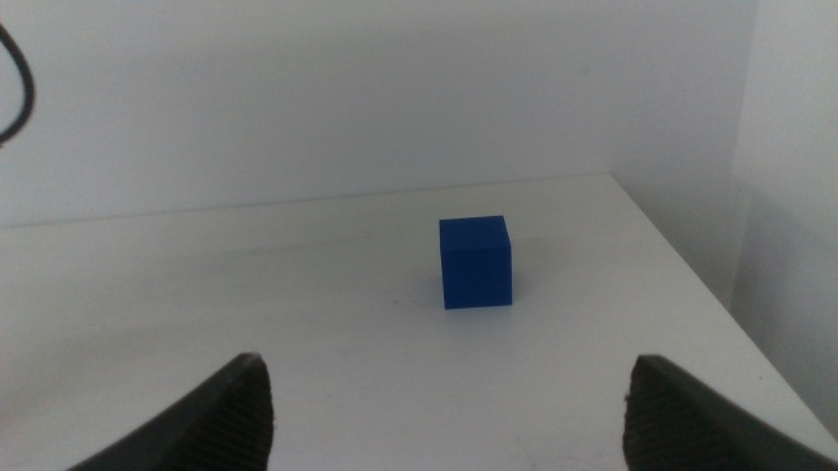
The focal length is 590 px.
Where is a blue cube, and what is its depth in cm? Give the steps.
Location: (474, 263)
Endpoints: (473, 218), (479, 307)
Size in pixels = √((479 - 473)² + (307 - 218)²) = 89 px
Physical size ≈ 7.0 cm
Distance = focal length × physical size / size in pixels = 590 × 7.0 / 89 = 46.4 cm
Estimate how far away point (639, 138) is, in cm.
65.5
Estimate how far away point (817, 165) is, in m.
0.530
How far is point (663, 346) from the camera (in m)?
0.392
